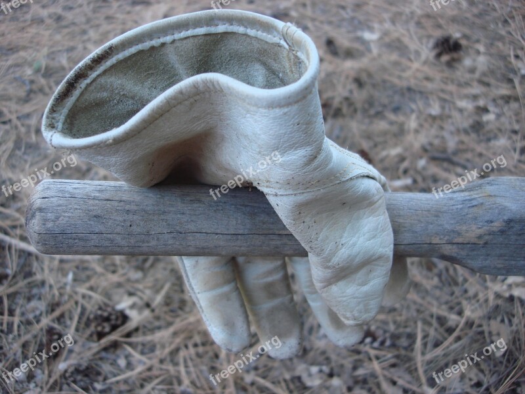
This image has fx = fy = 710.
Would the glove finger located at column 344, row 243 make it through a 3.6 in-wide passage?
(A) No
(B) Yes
B
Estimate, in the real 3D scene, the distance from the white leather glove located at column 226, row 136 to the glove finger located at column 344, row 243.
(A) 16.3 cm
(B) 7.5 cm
B
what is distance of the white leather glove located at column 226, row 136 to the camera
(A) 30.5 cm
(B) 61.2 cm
A
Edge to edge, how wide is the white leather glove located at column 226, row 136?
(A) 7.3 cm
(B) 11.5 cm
B
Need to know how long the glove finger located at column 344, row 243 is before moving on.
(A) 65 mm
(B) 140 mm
A
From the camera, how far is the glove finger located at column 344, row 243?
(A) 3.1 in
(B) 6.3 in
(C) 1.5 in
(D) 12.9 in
D
